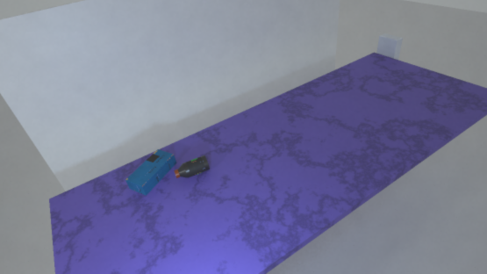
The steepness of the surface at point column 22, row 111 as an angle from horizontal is 90 degrees.
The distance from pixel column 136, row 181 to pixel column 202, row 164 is 0.231 m.
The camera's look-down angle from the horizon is 39 degrees.
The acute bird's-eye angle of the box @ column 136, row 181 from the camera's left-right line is 62 degrees.
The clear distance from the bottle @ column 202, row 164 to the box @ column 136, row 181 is 0.045 m.
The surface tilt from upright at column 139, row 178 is 89 degrees.
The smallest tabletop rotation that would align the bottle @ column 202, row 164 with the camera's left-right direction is 24 degrees.
